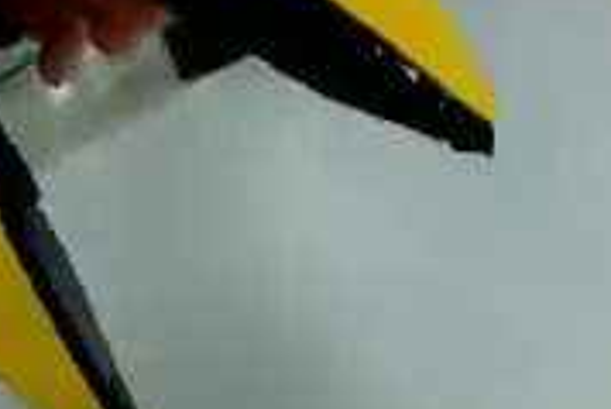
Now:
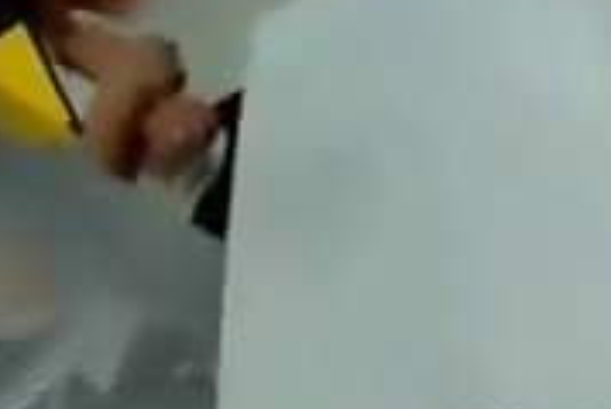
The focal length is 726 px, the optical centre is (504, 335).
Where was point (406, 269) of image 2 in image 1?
hidden
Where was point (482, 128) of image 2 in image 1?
[150, 269]
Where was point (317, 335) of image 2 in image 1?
out of view
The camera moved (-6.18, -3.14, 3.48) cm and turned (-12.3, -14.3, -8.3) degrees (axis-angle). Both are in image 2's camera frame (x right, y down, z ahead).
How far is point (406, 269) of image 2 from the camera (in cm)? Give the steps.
Match in image 1: hidden, so can't triangulate
Depth by eye ≈ 22.9 cm
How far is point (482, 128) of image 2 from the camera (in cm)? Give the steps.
Match in image 1: (150, 269)
Lens distortion: too large to triangulate
Depth by eye ≈ 27.1 cm
